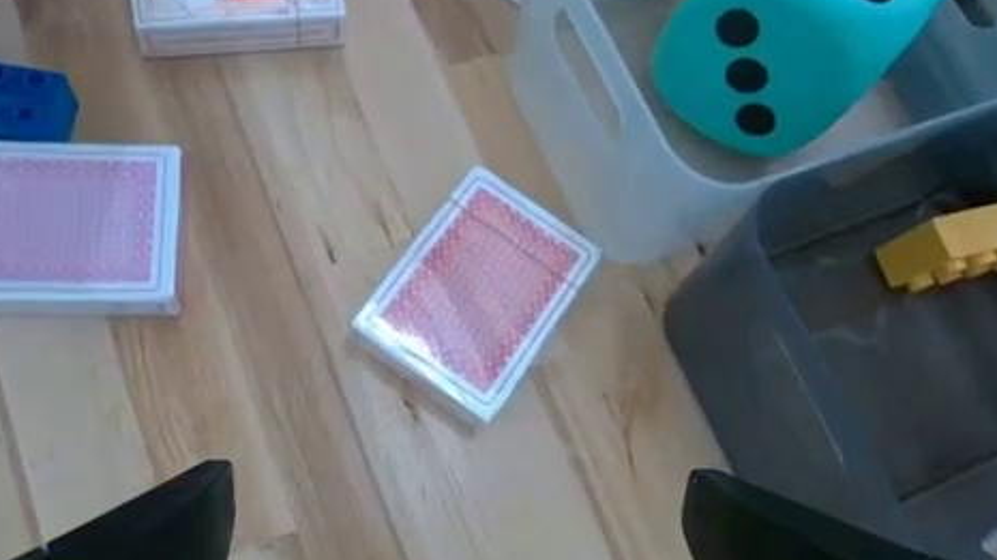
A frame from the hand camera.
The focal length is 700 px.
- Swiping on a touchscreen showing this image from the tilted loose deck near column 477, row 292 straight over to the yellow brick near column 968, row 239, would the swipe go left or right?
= right
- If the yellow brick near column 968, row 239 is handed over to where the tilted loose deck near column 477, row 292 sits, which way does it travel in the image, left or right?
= left
